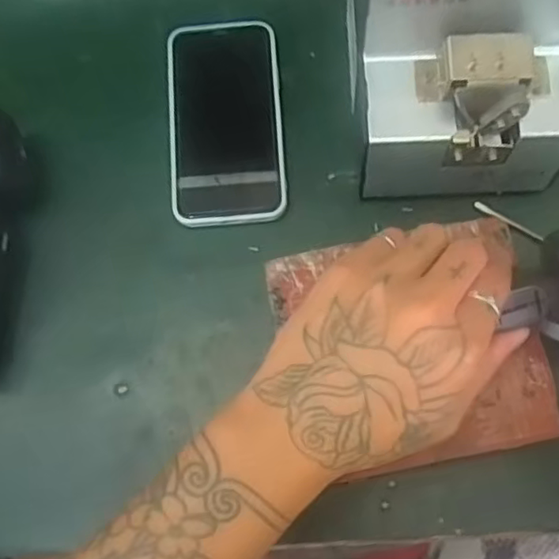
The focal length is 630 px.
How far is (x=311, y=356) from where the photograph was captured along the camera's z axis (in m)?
0.281

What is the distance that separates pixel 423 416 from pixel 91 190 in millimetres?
273

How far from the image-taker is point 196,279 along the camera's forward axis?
1.346 feet

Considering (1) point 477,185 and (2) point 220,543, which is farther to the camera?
(1) point 477,185

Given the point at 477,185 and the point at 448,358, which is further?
the point at 477,185

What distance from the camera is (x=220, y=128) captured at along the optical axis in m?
0.431

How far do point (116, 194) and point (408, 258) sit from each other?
0.227 metres

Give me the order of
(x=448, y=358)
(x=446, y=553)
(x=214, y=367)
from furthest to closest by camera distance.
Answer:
(x=446, y=553)
(x=214, y=367)
(x=448, y=358)

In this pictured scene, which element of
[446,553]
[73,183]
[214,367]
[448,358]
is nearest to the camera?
[448,358]

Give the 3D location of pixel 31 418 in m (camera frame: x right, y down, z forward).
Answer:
(-0.154, 0.087, 0.407)

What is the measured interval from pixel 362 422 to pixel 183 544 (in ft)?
0.296

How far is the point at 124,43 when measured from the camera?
0.459m

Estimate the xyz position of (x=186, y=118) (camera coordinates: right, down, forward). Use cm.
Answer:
(-6.2, -10.8, 43.4)

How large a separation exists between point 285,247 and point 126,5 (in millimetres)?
214

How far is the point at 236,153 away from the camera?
0.424m

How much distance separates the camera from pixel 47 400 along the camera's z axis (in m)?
0.412

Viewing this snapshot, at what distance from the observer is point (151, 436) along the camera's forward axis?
384mm

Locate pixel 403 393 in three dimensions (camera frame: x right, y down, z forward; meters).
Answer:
(0.054, 0.049, 0.268)

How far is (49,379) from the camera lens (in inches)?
16.35

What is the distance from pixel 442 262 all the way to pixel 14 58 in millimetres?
347

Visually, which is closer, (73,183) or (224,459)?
(224,459)

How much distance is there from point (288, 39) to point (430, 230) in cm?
22.6

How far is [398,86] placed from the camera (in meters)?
0.350
